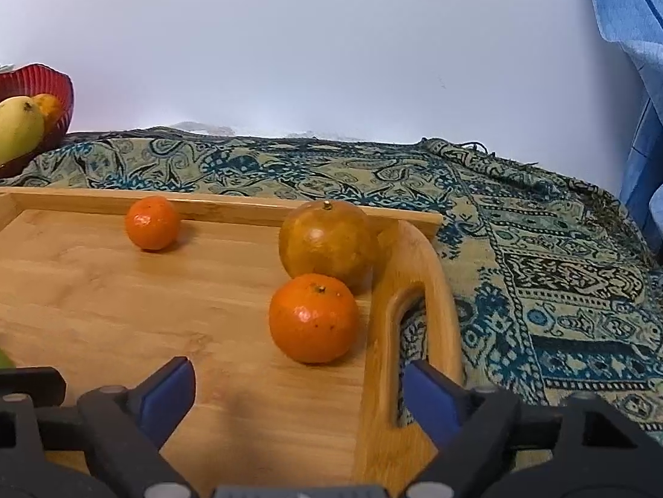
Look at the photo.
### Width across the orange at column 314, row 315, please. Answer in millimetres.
41 millimetres

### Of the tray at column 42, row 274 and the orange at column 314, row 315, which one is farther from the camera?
The tray

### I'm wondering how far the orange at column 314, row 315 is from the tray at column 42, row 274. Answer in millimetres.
193 millimetres

